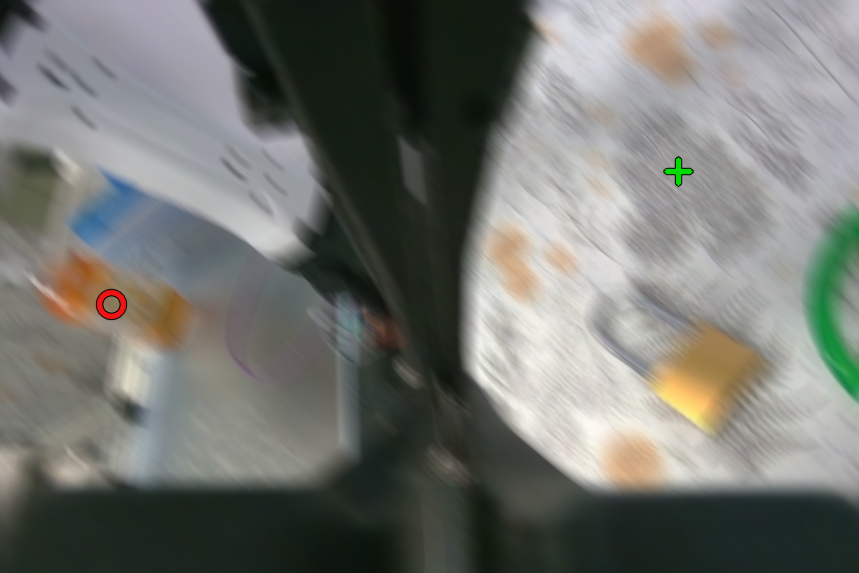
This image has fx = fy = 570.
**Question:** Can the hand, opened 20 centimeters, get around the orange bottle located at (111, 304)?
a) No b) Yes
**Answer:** b) Yes

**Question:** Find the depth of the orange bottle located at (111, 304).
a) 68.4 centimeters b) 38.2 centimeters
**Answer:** a) 68.4 centimeters

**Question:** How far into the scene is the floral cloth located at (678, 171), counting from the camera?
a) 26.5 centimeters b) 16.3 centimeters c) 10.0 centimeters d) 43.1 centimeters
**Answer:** d) 43.1 centimeters

